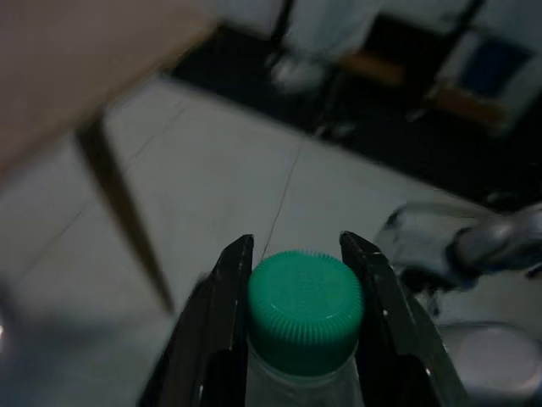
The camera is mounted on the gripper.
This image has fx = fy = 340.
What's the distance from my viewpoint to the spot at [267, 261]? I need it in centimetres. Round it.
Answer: The spot at [267, 261] sits about 9 cm away.
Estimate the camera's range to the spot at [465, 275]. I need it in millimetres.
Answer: Its depth is about 400 mm.
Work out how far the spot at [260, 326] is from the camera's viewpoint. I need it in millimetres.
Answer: Estimated at 75 mm.
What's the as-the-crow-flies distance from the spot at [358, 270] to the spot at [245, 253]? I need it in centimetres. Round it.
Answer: roughly 3 cm
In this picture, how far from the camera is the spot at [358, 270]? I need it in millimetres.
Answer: Looks like 88 mm.
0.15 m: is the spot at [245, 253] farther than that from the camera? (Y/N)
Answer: N
